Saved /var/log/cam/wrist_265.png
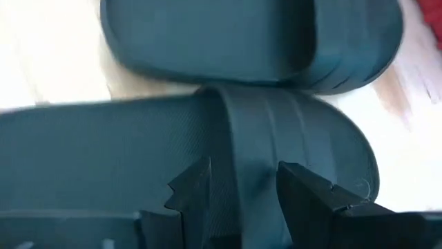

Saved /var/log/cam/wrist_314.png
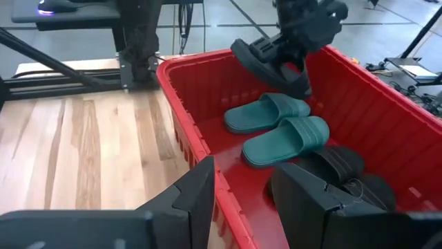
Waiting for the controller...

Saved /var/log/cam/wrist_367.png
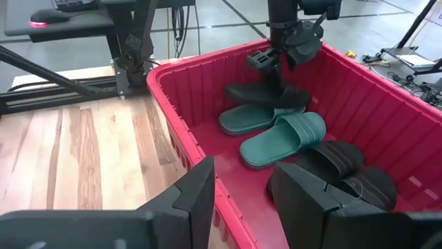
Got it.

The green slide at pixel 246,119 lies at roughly 0.615 m from the camera.
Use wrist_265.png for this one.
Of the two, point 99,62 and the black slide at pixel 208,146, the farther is point 99,62.
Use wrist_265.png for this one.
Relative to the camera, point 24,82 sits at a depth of 0.144 m.
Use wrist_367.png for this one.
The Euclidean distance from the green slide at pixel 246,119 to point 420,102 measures 0.368 m.
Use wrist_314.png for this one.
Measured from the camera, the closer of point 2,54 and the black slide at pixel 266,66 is the black slide at pixel 266,66.
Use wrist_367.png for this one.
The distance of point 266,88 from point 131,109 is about 0.392 m.
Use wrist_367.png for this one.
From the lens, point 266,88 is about 0.582 m away.
